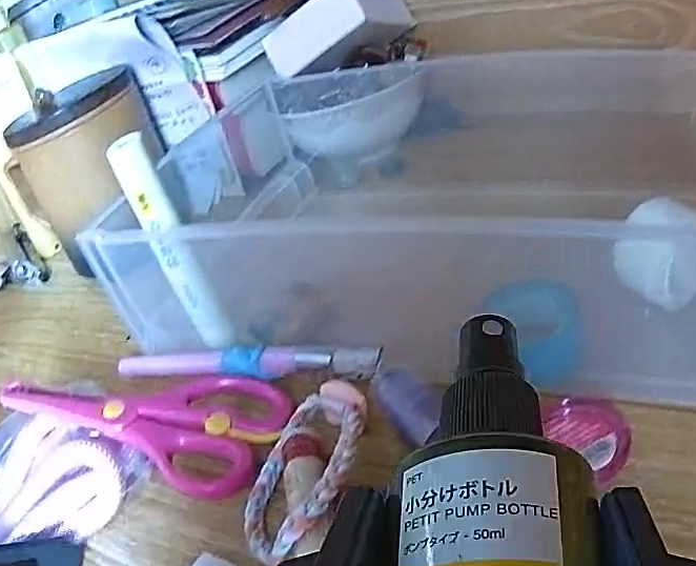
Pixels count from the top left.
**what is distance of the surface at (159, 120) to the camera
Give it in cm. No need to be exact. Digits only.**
42

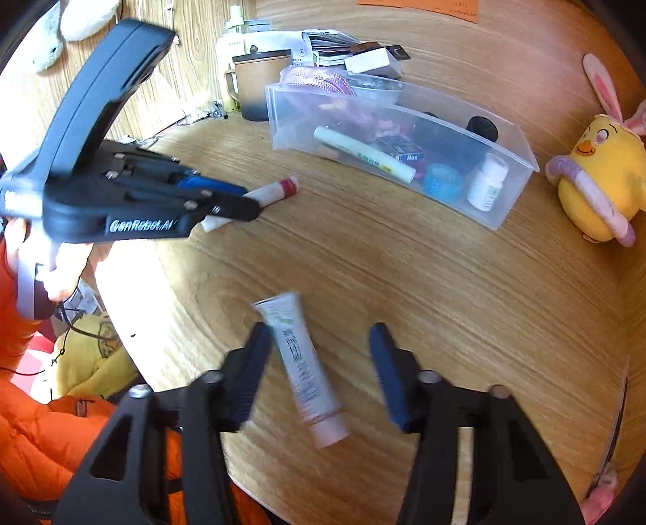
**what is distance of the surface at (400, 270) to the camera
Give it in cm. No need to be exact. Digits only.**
15

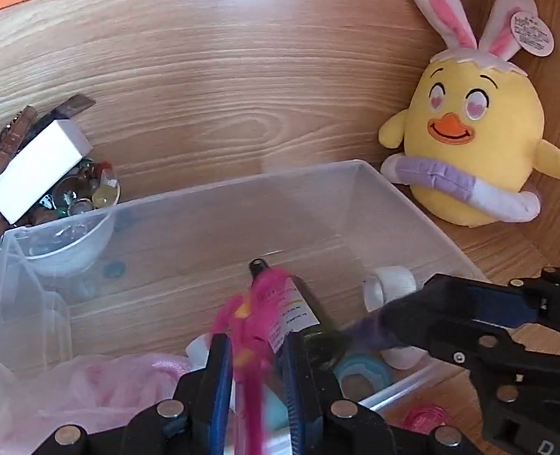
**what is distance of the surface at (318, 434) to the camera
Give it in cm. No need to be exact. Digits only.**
7

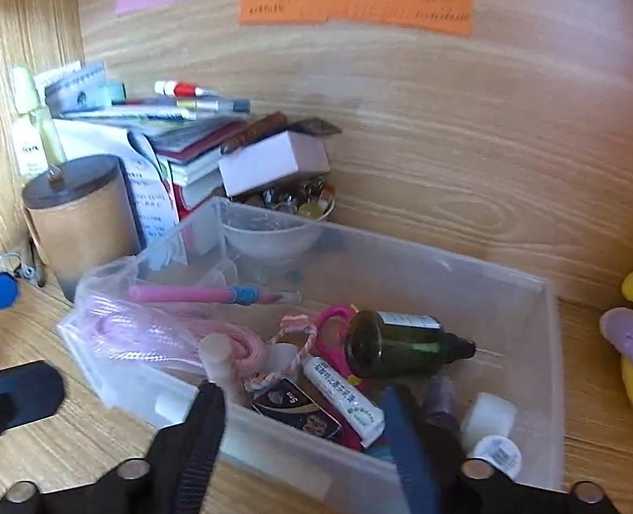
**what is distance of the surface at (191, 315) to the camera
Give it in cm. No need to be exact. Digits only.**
21

